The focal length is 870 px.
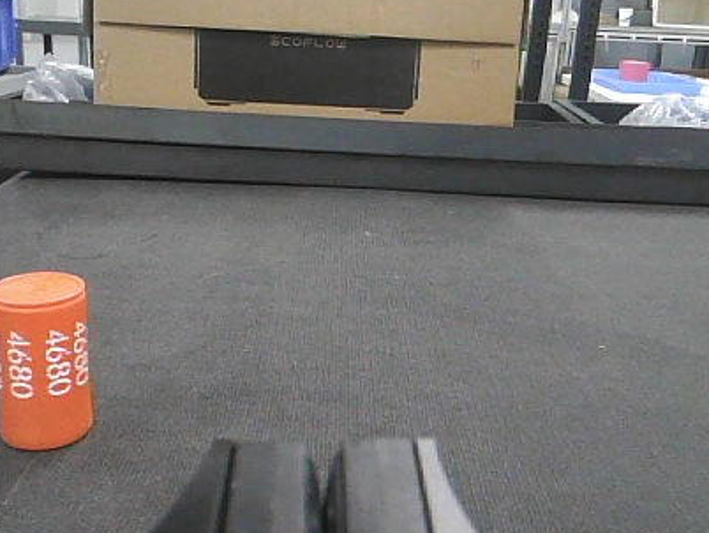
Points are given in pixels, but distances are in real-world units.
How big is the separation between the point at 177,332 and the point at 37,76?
0.935 metres

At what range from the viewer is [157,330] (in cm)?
55.2

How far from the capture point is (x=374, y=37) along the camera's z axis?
89.4 cm

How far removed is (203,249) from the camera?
2.351 ft

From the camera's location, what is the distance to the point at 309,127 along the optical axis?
89.2 centimetres

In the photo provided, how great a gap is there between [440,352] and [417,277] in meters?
0.137

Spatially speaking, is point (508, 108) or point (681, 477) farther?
point (508, 108)

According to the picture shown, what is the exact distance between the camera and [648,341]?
1.920 feet

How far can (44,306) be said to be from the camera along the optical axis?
0.391 metres

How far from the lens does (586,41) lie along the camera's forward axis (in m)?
1.687

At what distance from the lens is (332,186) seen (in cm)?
91.9

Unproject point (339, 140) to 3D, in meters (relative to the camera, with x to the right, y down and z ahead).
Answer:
(-0.016, -0.130, 0.896)

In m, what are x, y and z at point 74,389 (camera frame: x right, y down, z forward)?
(-0.133, 0.058, 0.410)

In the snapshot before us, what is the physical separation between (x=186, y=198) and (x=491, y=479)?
0.524m

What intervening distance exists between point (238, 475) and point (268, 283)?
550 mm

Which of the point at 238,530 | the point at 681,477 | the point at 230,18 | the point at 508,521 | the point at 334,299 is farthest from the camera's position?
the point at 230,18

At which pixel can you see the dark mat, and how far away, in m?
(611, 357), 0.559 m

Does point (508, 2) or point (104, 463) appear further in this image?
point (508, 2)
